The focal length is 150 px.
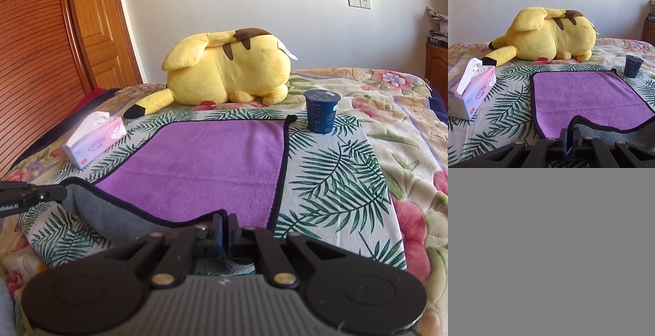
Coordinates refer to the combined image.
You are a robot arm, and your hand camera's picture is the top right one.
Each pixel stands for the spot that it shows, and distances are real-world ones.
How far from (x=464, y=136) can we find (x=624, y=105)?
0.349 m

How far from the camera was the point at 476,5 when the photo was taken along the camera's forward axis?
1290mm

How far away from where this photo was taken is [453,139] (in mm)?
217

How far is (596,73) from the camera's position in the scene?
456mm

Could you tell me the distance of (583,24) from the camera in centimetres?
57.6

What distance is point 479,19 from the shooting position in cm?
138.0

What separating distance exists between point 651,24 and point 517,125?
188.7 cm

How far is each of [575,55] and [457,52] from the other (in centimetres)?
58.6

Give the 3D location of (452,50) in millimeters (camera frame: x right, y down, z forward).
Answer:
(-534, -189, 642)

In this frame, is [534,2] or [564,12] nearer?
[564,12]

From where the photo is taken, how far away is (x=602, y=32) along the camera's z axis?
160.0cm

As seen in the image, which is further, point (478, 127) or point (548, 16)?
point (548, 16)

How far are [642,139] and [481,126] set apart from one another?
0.281m

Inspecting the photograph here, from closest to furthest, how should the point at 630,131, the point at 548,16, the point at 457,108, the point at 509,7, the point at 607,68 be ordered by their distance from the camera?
the point at 630,131 → the point at 457,108 → the point at 607,68 → the point at 548,16 → the point at 509,7

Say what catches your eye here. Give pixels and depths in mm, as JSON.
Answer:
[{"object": "purple towel", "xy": [586, 95], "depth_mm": 346}, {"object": "yellow plush toy", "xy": [550, 35], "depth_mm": 564}, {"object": "bed", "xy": [471, 138], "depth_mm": 225}, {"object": "tissue box", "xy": [468, 95], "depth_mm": 256}]

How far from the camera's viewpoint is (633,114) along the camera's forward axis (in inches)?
11.22

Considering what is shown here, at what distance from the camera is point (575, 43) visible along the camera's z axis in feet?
1.926

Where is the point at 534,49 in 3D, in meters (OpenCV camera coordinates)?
(-0.066, -0.132, 0.550)
